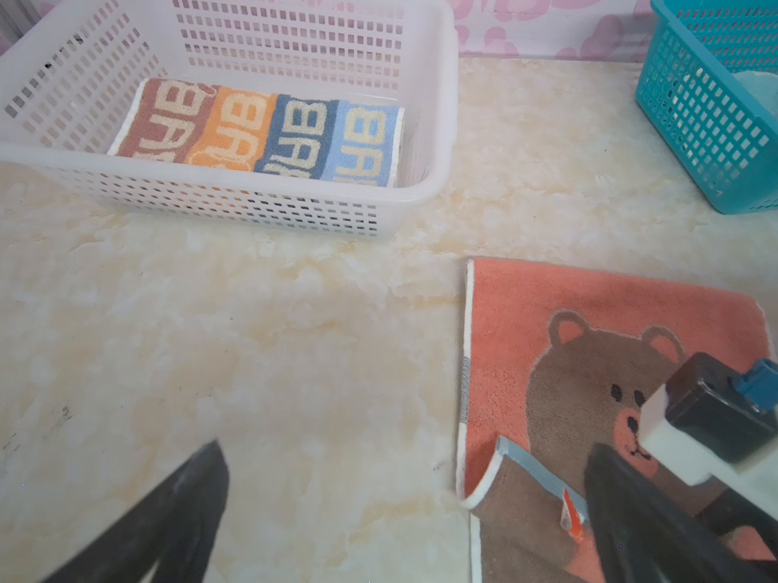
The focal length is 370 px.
Looking at the wrist feed, should the fingers be moved up or down to point at the orange tag at (569, 513)?
[1] up
[2] down
2
How much left-right adjustment before the fingers are lined up with the orange tag at (569, 513)?
[1] right by 11 cm
[2] left by 11 cm
1
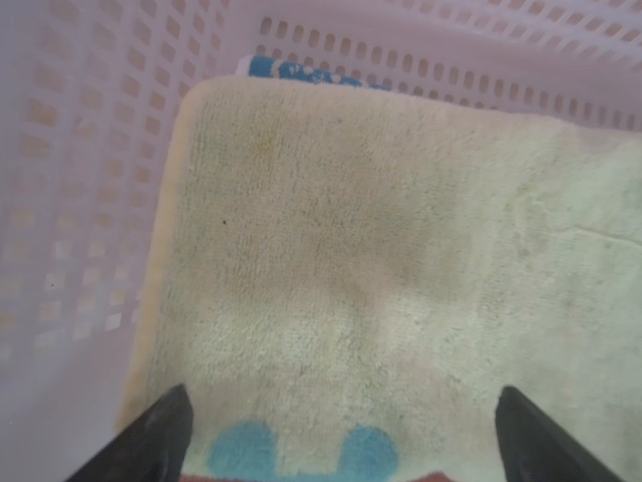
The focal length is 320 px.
Looking at the wrist feed, should the fingers be moved up or down to point at the white perforated basket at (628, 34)?
[1] down
[2] up
2
How much left-right adjustment before the fingers are lined up with the white perforated basket?
[1] right by 14 cm
[2] left by 14 cm
1
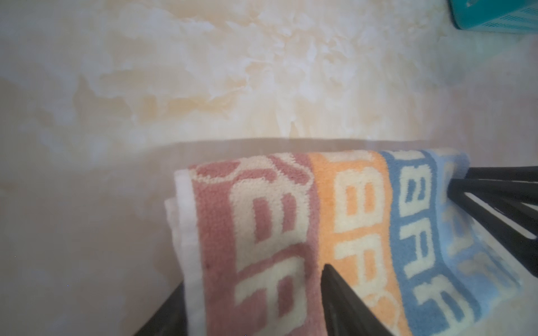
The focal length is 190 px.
Looking at the wrist feed, should the fingers be moved up or down to point at the teal basket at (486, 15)?
[1] down
[2] up
2
How much left-right adjustment before the fingers are lined up with the teal basket?
[1] right by 25 cm
[2] left by 25 cm
1
